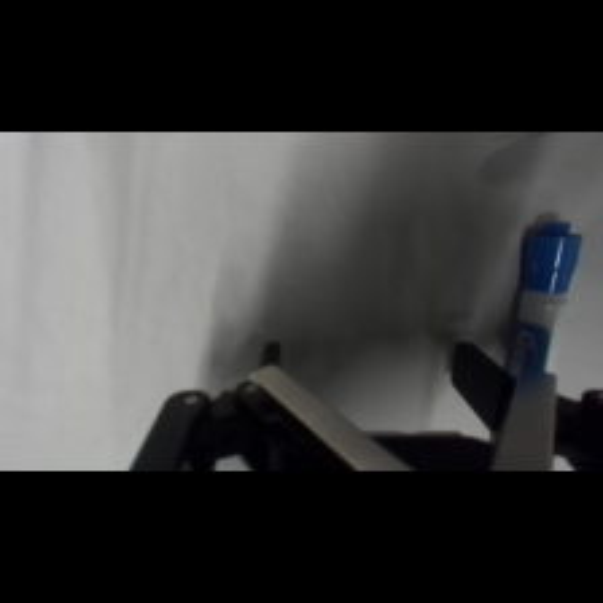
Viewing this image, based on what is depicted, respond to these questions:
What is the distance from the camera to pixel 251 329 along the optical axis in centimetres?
16.3

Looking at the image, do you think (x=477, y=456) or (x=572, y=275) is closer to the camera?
(x=477, y=456)

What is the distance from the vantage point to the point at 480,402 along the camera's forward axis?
125 mm

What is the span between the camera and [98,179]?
0.482 feet

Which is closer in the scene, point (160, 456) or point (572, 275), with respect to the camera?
point (160, 456)

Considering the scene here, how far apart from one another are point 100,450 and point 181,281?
113 millimetres

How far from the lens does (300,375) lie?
168 millimetres

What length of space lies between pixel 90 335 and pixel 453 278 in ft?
0.598

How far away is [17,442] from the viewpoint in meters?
0.185

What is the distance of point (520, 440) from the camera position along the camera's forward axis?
0.077 m

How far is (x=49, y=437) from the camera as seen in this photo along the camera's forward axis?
18.3 centimetres

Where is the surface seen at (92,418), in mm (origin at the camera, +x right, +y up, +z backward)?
(-115, -62, -179)

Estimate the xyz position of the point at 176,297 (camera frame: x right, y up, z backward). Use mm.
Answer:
(-62, 4, -160)

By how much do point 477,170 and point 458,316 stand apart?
2.59 inches

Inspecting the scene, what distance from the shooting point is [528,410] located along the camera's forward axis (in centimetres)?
8.9

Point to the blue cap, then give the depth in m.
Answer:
[545,262], 0.140 m

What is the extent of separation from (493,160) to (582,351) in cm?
10.3
